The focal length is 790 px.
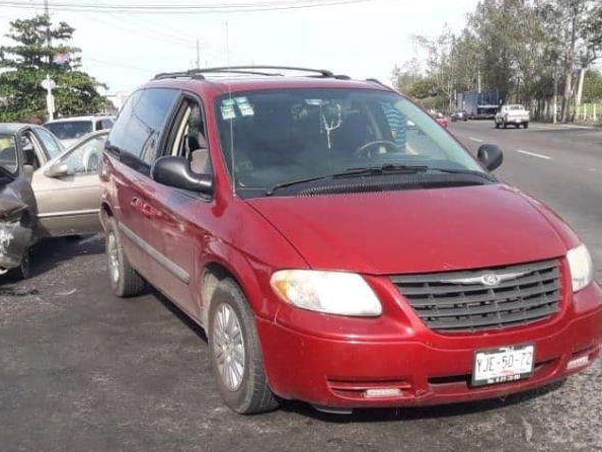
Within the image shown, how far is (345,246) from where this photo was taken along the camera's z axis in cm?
353

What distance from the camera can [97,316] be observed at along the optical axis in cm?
603

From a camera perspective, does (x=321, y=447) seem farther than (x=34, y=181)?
No

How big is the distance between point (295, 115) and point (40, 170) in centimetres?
419

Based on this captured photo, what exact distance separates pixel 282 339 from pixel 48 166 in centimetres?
521

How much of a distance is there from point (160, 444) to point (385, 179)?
1791 millimetres

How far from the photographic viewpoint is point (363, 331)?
3.36 metres

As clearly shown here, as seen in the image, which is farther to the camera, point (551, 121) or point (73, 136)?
point (551, 121)

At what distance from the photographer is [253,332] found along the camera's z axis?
373 centimetres

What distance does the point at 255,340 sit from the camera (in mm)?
3720

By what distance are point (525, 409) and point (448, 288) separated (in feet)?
3.28

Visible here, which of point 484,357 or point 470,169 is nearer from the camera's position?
point 484,357

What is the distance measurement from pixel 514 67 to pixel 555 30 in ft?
40.5

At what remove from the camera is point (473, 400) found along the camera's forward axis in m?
3.66

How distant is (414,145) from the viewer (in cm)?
483

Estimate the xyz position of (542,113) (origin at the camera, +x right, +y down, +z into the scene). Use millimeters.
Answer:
(21645, -10127, 70998)

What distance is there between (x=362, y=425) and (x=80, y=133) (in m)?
16.3

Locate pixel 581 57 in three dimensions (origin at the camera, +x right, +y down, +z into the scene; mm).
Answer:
(21653, -13047, 61271)

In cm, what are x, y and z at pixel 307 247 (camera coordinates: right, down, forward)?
(3, 10, 355)

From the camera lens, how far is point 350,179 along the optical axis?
4.27 metres

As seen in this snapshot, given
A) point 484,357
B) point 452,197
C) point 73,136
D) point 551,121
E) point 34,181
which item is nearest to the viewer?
point 484,357

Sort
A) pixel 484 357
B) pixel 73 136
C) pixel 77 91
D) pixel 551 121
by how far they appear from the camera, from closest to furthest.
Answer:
1. pixel 484 357
2. pixel 73 136
3. pixel 77 91
4. pixel 551 121

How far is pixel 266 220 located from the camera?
149 inches
